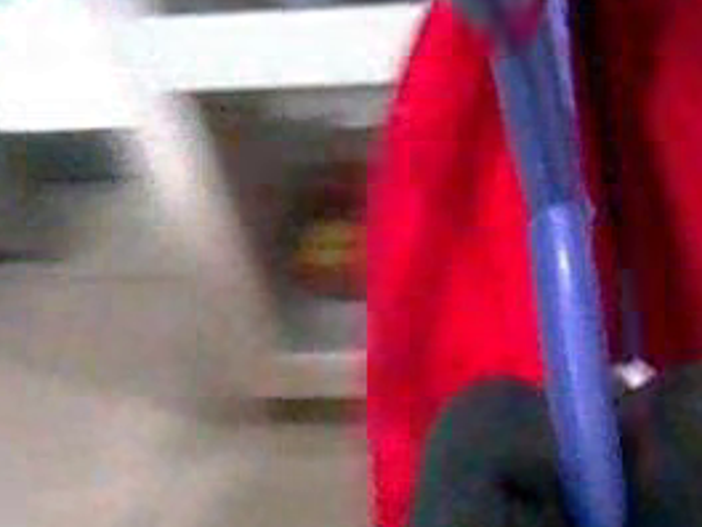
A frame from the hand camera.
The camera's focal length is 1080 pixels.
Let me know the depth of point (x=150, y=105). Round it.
about 36 in
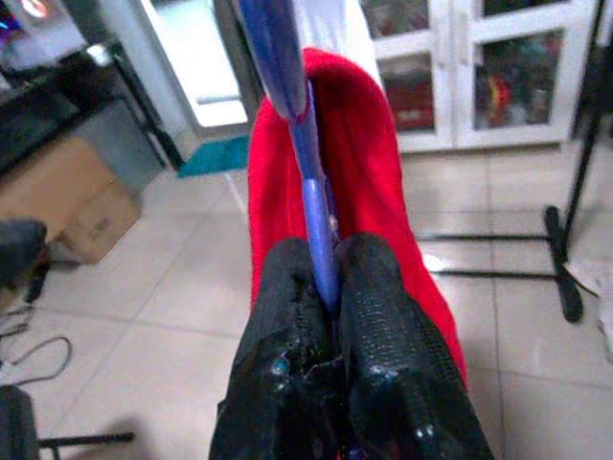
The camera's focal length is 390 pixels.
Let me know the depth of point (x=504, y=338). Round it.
about 33 in
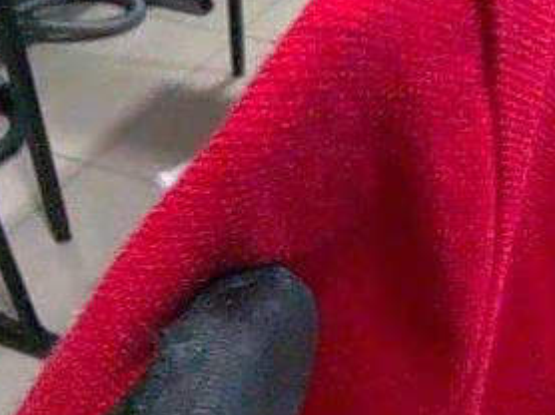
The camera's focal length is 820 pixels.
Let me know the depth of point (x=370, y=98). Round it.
about 4 in
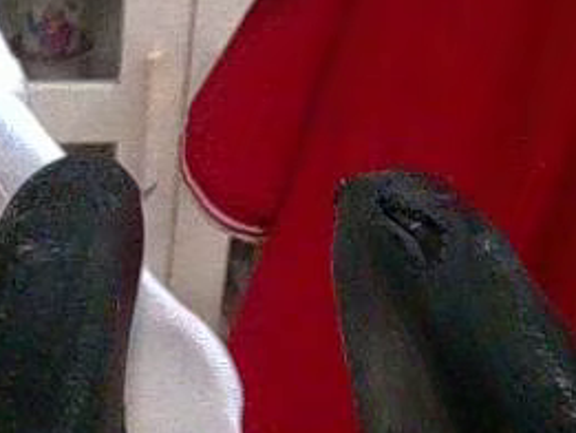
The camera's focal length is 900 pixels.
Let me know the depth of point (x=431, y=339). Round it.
about 3 in
